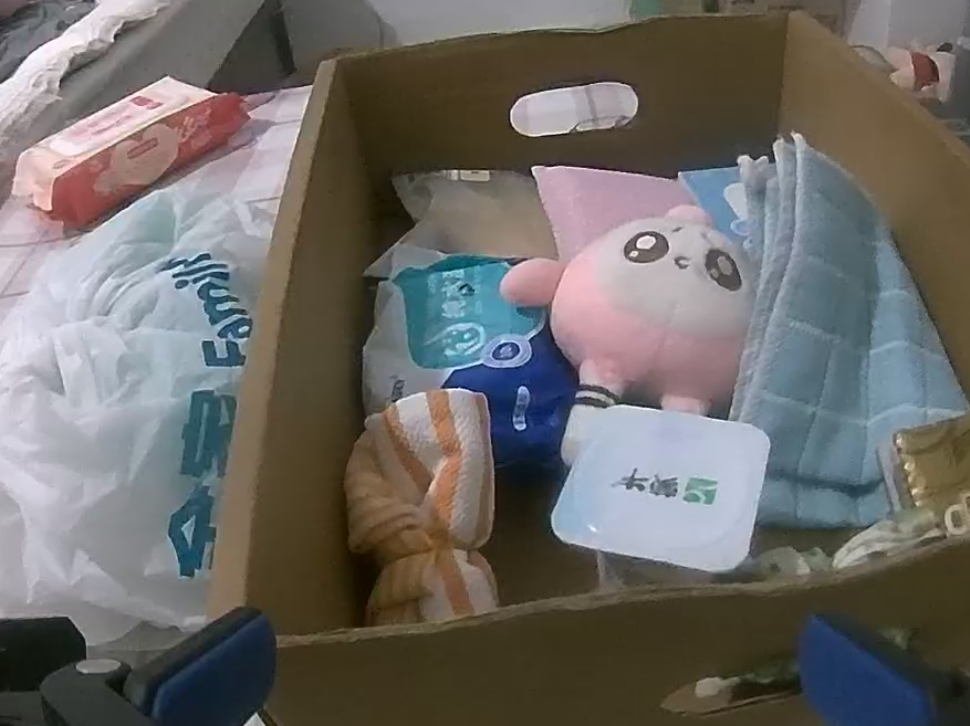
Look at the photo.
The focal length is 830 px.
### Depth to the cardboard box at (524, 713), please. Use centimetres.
About 21.6 centimetres from the camera.

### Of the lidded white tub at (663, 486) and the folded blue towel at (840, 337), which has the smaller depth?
The lidded white tub is closer.

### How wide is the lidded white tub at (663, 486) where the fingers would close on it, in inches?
About 2.5 inches.

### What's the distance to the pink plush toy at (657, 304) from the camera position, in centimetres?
Somewhere near 32.5 centimetres.

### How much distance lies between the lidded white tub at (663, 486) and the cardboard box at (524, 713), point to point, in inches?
Straight line: 3.5 inches.

